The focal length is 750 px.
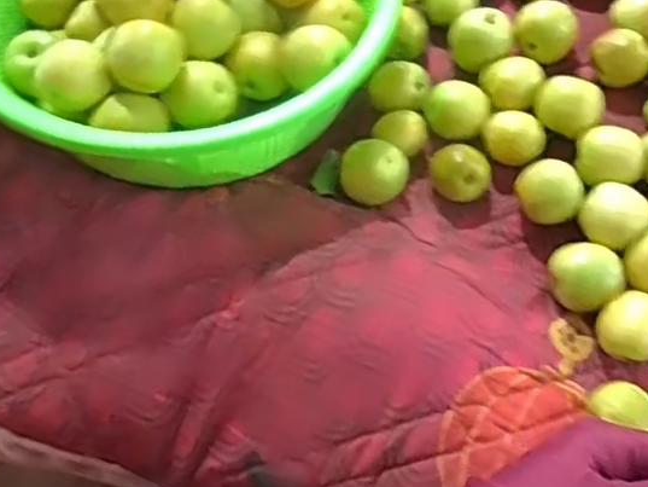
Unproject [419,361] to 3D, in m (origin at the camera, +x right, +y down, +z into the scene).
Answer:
(0.052, 0.062, 0.405)

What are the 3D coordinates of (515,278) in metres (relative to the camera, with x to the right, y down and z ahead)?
(0.115, 0.021, 0.443)

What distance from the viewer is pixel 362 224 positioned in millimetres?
449

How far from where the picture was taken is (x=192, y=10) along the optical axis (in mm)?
433

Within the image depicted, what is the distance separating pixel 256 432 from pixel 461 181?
18.7 cm

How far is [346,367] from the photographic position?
0.408 m

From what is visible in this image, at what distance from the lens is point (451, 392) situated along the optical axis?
400mm

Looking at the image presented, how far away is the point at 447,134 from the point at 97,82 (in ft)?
0.698

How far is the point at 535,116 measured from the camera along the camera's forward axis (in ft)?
1.532

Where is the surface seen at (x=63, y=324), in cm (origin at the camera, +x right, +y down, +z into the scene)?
(-14.7, 4.4, 45.0)

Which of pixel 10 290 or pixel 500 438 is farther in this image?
pixel 10 290

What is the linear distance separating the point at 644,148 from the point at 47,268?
14.31 inches

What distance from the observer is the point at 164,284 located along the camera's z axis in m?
0.435

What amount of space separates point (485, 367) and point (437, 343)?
0.029 metres

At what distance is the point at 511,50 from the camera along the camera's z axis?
1.616 ft

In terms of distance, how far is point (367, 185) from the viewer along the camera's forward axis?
44.8 cm

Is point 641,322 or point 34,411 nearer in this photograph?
point 641,322

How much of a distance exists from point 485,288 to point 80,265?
23.5 centimetres

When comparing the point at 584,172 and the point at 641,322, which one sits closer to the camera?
the point at 641,322

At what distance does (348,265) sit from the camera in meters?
0.426

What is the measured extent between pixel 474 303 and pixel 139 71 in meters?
0.224
